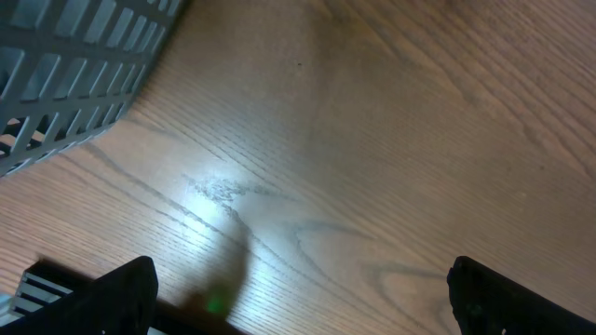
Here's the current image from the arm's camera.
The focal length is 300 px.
Input: How far is the spot at (248, 27) from me, looking through this camera?
Output: About 29.7 cm.
Input: What's the as-the-crow-flies distance from the spot at (442, 118) to the spot at (82, 64)?
Output: About 31.7 cm.
Input: Which lies at the greater depth: the spot at (442, 118) or the spot at (82, 64)?
Output: The spot at (442, 118).
Input: How far into the scene is the spot at (436, 274), counting from the camera?
Output: About 36.6 cm.
Input: dist the spot at (398, 247) to the spot at (250, 195)?
Output: About 18.3 cm.
